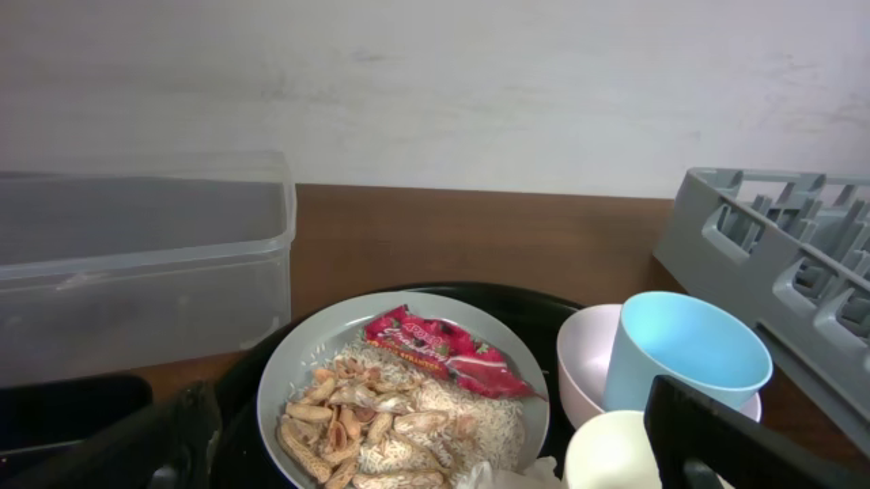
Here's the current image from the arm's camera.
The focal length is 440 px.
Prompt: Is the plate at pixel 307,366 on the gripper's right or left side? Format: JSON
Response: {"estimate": "left"}

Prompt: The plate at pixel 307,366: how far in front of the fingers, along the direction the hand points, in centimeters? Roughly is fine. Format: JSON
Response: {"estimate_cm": 17}

